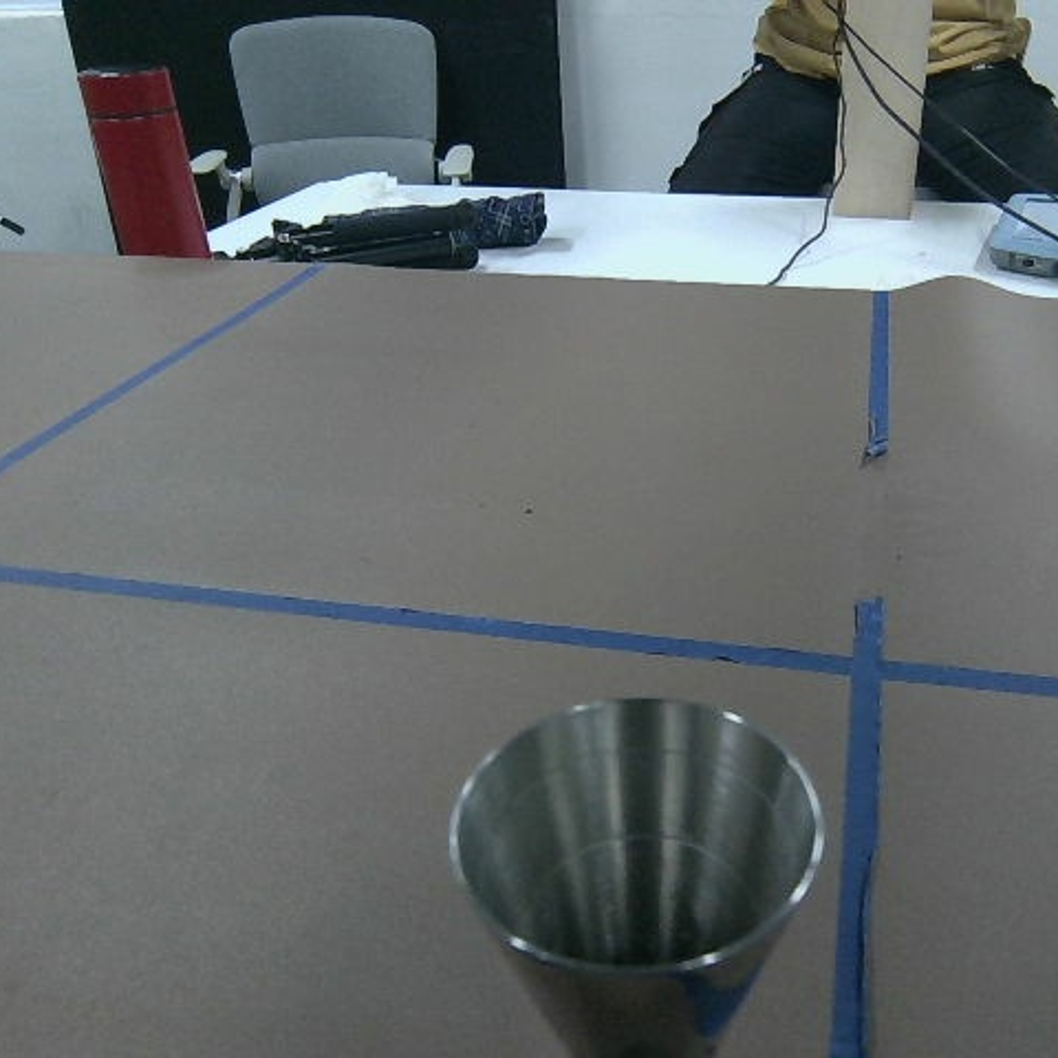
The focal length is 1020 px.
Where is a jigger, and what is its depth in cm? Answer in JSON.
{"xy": [638, 843], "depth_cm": 16.1}
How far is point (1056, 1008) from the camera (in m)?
0.235
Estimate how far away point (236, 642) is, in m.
0.360
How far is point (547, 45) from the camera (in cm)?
224.8
